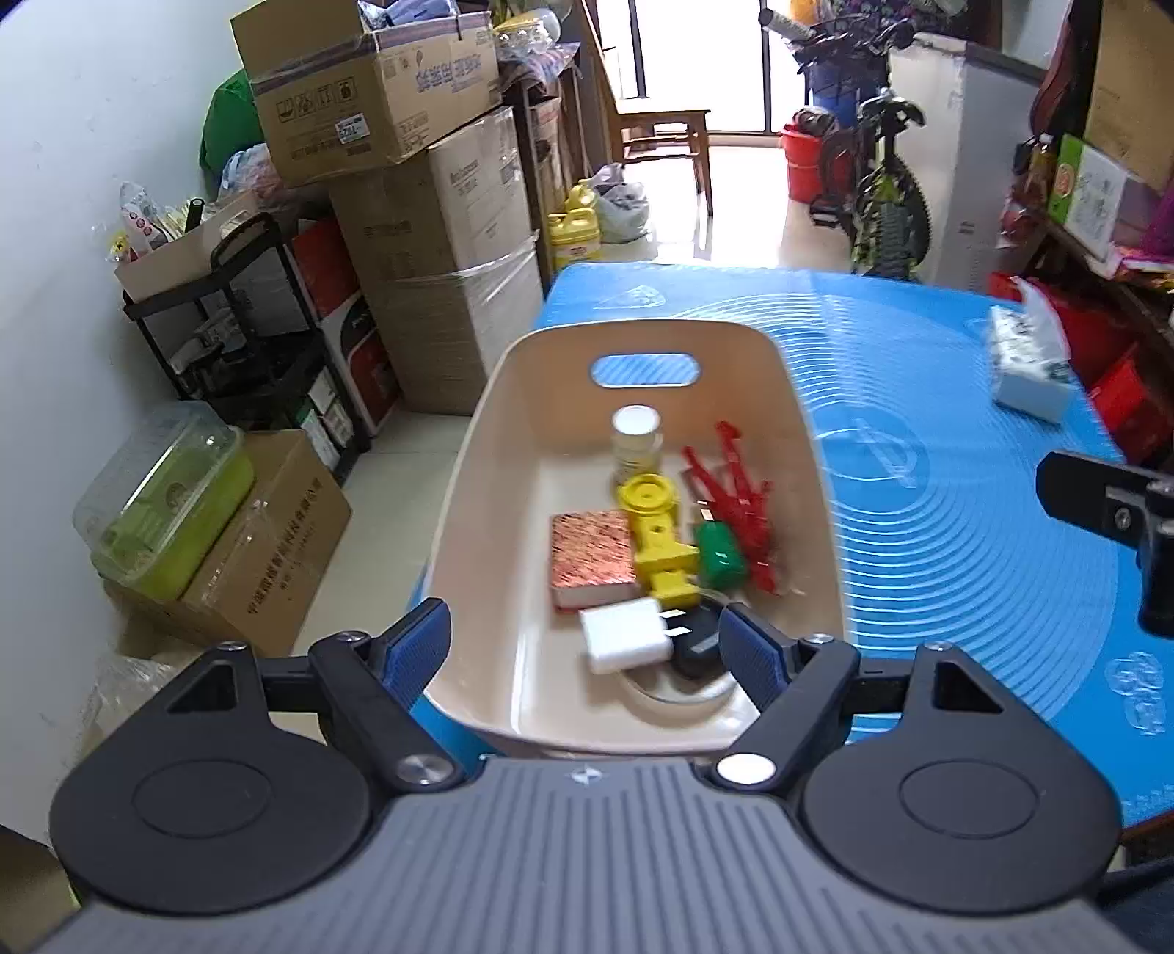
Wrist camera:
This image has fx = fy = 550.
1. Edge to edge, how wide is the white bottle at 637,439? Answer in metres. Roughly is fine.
0.04 metres
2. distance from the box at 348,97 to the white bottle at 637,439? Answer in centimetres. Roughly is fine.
72 centimetres
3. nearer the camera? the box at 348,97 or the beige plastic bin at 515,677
the beige plastic bin
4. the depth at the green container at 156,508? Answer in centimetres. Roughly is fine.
66 centimetres
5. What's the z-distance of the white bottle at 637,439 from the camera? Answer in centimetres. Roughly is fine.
39 centimetres
